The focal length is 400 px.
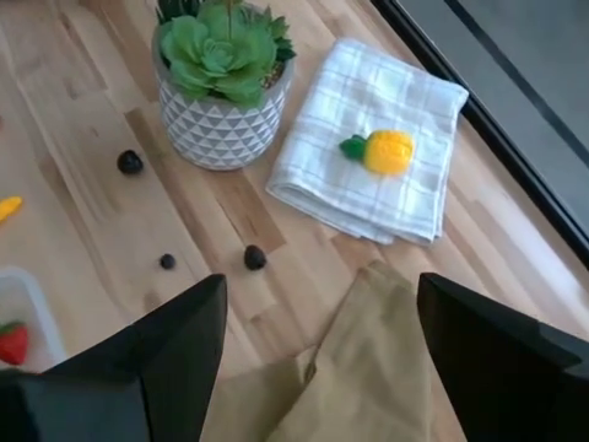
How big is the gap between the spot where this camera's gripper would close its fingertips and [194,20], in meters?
0.30

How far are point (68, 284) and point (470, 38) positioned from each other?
208.7cm

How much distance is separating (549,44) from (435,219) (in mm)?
2096

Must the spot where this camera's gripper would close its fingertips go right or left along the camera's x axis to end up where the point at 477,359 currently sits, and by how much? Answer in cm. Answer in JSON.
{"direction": "right", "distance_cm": 2.6}

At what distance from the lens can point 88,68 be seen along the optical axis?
1.561 feet

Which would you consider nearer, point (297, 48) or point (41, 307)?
point (41, 307)

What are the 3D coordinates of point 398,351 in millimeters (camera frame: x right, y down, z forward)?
(106, 134, 409)

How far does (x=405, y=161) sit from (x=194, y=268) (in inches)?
10.07

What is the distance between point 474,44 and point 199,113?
195.9 centimetres

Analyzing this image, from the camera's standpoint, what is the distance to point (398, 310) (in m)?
0.43

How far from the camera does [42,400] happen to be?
38 mm

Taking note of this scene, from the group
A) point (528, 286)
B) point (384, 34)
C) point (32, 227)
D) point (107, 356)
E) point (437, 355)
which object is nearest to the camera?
point (107, 356)

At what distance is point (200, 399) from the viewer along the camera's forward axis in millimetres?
85

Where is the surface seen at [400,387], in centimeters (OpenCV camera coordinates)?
(10.6, 16.6, 39.6)

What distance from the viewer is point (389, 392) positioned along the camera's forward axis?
0.40 m

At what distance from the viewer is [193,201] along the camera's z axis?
44.0 cm

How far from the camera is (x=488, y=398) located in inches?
2.95

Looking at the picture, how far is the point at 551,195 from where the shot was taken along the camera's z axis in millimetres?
527

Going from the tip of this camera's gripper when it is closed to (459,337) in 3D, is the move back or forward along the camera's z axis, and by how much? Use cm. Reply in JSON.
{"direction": "back", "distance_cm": 2.5}

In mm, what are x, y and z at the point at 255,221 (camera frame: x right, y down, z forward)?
(-43, 1, 445)

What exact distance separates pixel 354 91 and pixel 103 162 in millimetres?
313

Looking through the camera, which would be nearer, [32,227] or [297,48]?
[32,227]

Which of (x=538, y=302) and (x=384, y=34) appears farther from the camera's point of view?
(x=384, y=34)

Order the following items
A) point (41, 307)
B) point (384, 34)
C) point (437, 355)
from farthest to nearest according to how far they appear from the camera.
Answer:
1. point (384, 34)
2. point (41, 307)
3. point (437, 355)

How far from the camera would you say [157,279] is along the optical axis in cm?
40.3

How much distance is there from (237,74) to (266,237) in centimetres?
17.9

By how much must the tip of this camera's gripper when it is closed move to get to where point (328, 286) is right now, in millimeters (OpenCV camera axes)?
(27, 53, 324)
